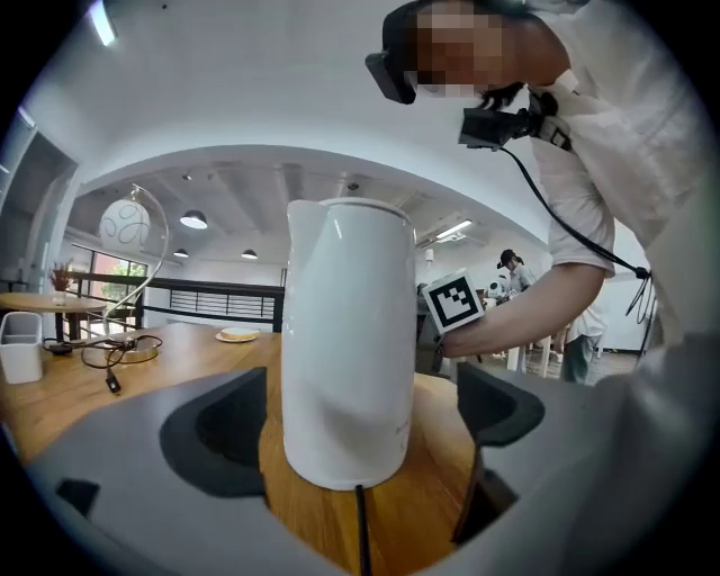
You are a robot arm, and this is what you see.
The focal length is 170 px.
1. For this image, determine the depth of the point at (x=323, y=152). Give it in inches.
Approximately 50 in.
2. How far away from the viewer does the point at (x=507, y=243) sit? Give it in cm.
Maybe 391 cm.
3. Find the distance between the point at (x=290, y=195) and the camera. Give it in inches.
Maybe 166 in.
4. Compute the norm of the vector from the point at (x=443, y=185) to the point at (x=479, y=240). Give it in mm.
3961 mm
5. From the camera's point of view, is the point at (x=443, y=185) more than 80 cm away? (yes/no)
Yes
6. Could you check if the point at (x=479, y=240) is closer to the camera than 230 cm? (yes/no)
No
